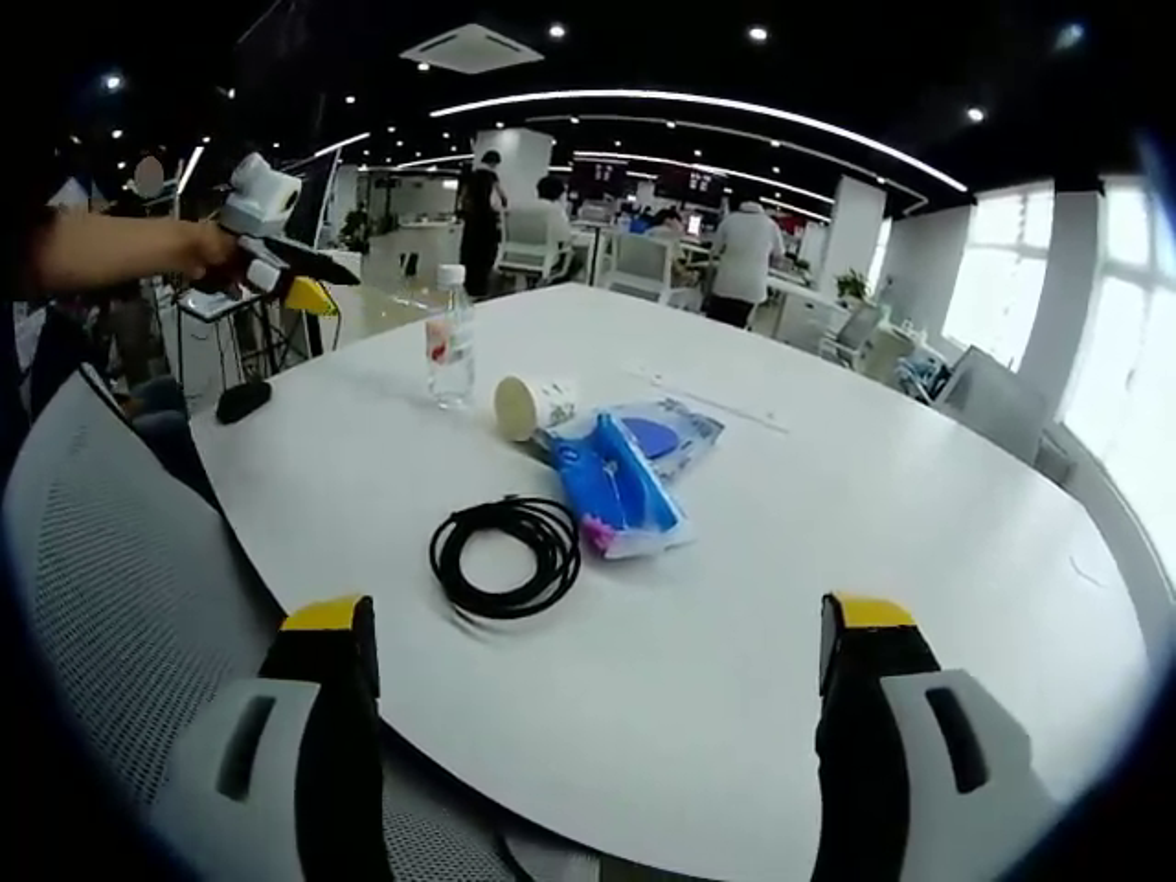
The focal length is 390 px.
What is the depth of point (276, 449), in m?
0.338
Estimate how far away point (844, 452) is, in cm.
52.6
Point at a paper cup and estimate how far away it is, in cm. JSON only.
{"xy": [528, 405], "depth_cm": 40.2}
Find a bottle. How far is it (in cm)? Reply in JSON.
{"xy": [451, 326], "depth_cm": 41.3}
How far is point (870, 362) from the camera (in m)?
2.434
